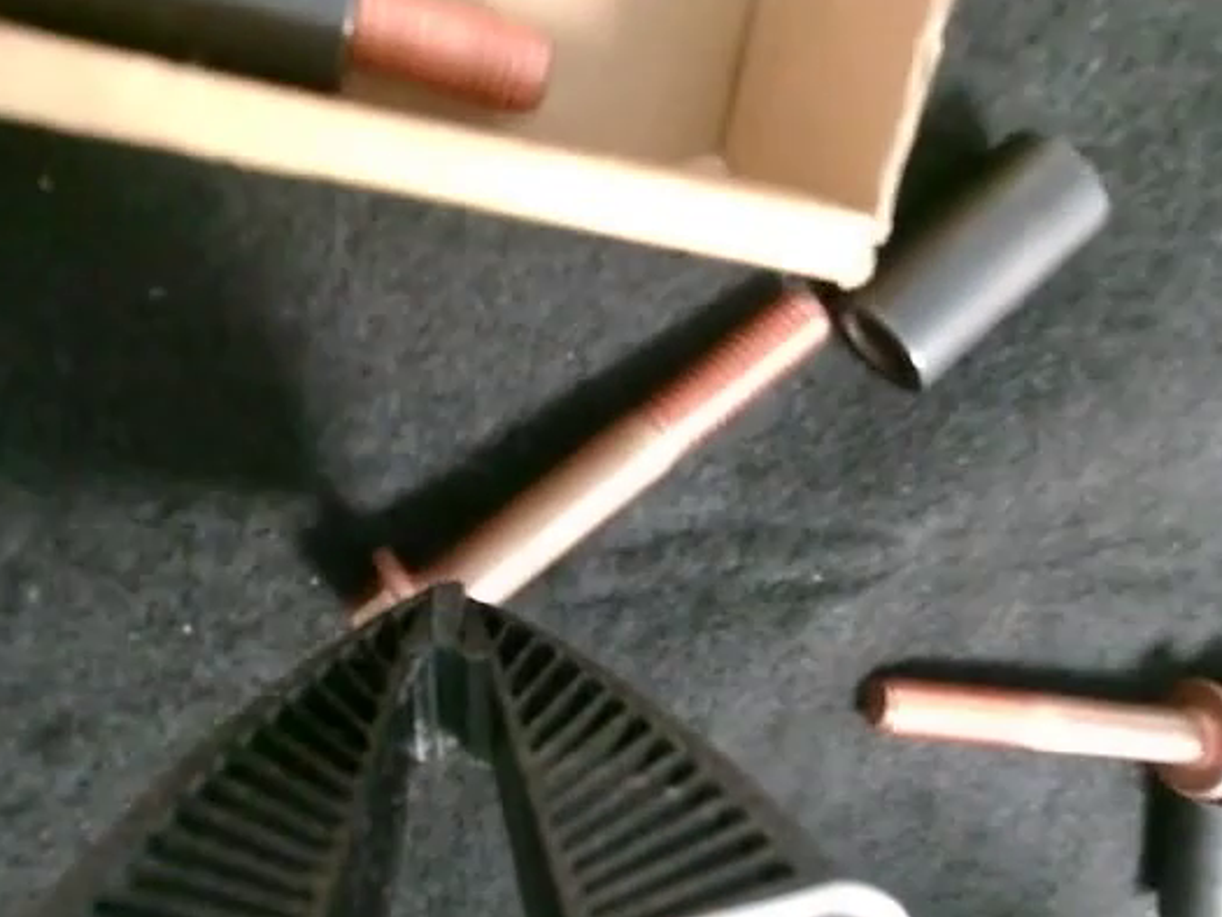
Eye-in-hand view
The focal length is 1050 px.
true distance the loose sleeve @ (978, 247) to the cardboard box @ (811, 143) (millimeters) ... 29
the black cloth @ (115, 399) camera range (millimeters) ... 121
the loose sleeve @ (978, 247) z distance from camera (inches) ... 5
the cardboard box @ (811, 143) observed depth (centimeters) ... 12
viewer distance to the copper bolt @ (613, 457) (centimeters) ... 13
